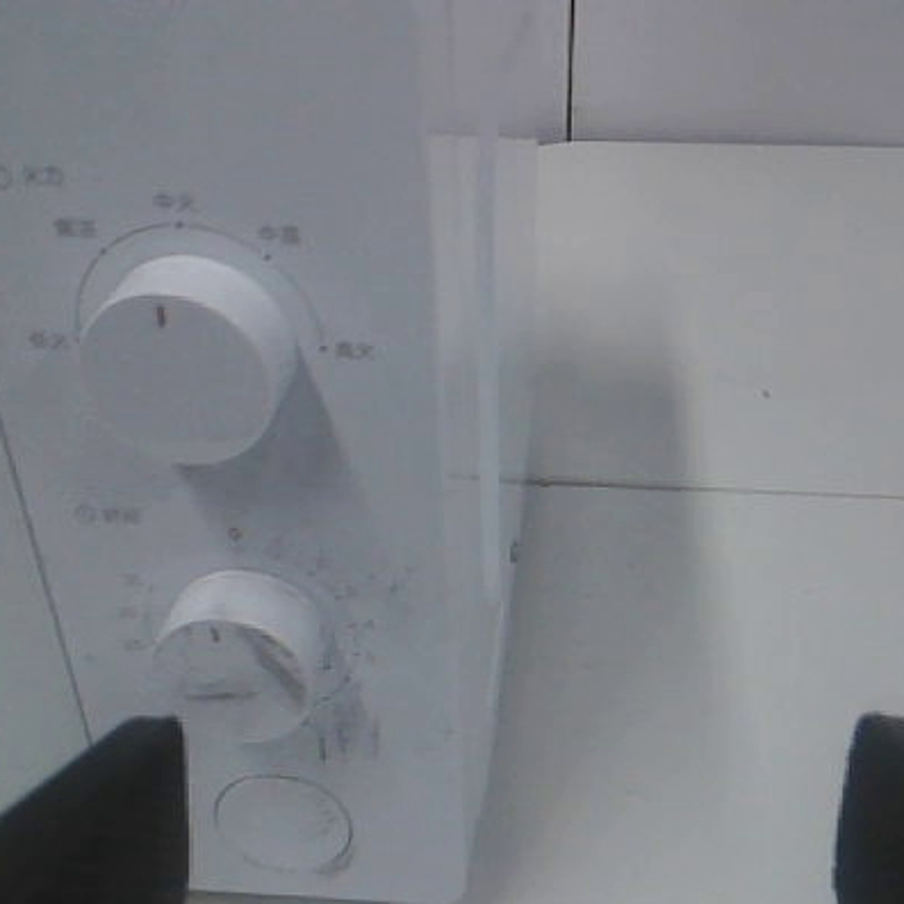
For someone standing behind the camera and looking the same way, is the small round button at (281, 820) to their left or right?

left

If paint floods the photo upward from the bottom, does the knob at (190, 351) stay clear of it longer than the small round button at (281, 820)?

yes

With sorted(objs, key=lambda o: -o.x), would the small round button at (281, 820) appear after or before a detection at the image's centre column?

after

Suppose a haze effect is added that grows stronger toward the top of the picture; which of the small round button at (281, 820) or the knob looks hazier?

the knob

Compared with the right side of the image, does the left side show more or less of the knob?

more

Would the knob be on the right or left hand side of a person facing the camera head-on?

right

